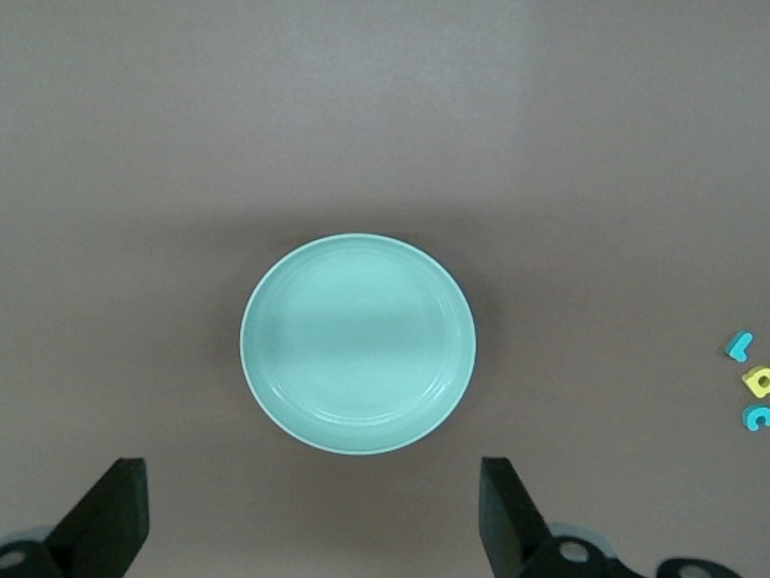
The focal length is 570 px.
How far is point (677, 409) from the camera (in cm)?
50.8
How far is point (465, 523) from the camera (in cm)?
53.5
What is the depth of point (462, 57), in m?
0.45
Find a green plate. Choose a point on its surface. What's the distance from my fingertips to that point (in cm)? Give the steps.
Where the fingertips would meet: pixel (315, 470), depth ≈ 16.4 cm
Green plate: pixel (357, 337), depth ≈ 49.3 cm
Forward = object depth − fingertip depth = 49.3 − 16.4 = 32.9 cm
Right of the fingertips ≈ 1.6 cm
Down from the fingertips ≈ 0.8 cm
Straight-line distance = √(forward² + right² + down²) = √(32.9² + 1.6² + 0.8²) = 32.9 cm
